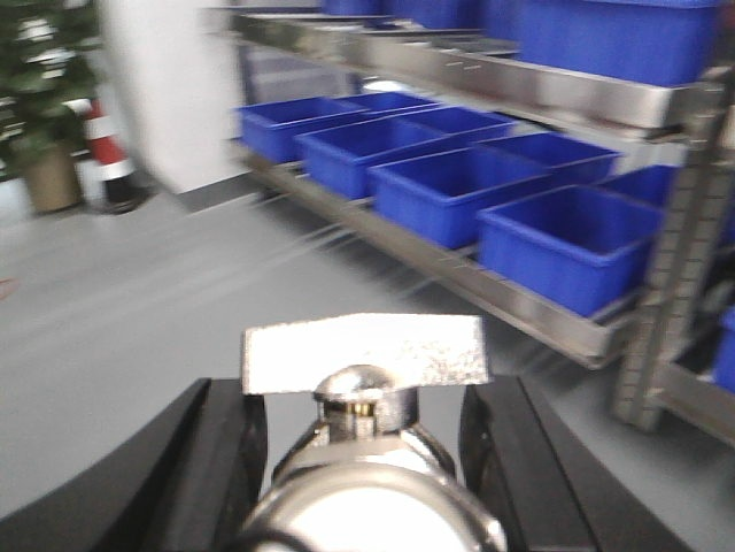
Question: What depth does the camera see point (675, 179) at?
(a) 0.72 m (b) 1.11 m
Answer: (b)

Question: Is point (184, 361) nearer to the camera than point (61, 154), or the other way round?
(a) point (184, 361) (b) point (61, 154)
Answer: (a)

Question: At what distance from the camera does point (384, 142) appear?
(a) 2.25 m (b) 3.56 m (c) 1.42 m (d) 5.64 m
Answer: (a)

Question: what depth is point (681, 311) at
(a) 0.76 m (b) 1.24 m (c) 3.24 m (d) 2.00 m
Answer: (b)

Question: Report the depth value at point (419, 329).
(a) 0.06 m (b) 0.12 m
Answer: (b)

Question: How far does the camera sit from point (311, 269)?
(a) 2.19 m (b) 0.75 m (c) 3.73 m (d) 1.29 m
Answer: (a)

